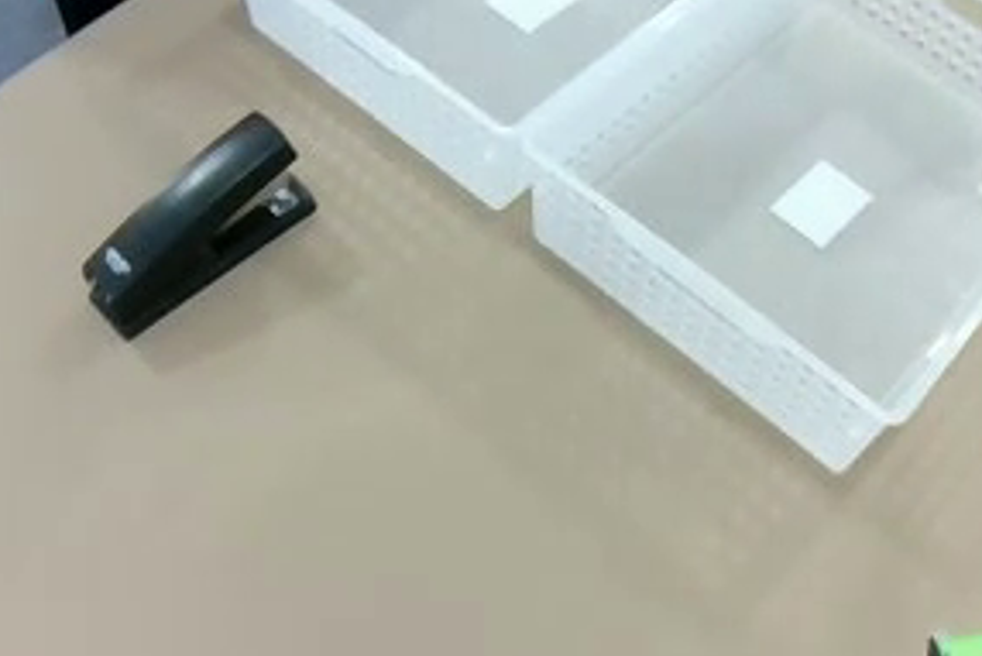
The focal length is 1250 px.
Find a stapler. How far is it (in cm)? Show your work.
Location: (200, 221)
Opposite edges: (90, 297), (292, 155)
Apparent size = √((292 - 90)² + (297 - 155)²) = 247 px
Physical size ≈ 11.6 cm
Depth = focal length · physical size / apparent size = 1250 · 11.6 / 247 = 58.7 cm
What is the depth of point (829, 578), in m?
0.54
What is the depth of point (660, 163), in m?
0.65
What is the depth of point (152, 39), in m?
0.68
